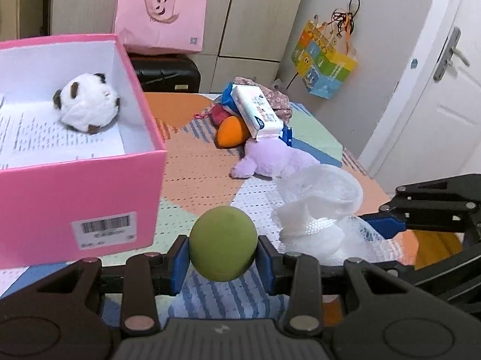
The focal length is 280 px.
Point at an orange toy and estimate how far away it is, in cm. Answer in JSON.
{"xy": [232, 133], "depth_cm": 36.8}
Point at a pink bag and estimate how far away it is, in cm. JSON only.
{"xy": [159, 17], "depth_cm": 81.8}
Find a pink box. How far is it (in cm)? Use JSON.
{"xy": [12, 189], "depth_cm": 13.6}
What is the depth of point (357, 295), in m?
0.070
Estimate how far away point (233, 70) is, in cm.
121.9
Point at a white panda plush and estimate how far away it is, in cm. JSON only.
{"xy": [88, 102], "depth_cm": 29.8}
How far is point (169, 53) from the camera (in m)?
0.935
